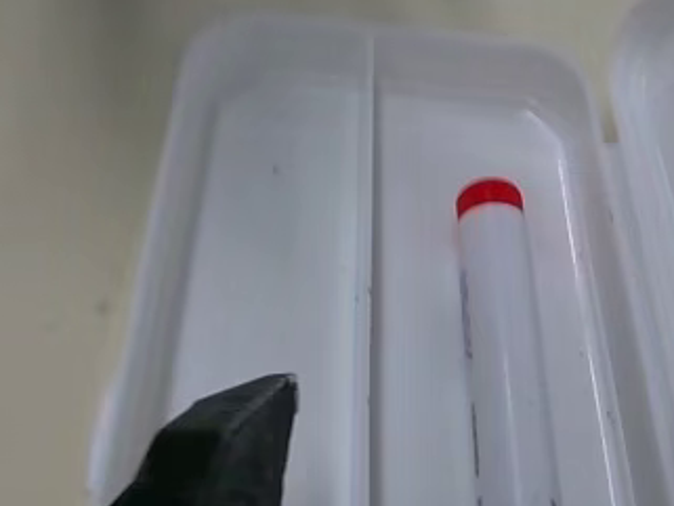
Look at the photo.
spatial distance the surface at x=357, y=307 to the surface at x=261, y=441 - 8 cm.
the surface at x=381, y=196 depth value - 19 cm.
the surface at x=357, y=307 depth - 17 cm.
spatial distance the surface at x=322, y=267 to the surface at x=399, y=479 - 5 cm.
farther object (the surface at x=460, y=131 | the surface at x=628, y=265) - The surface at x=460, y=131.
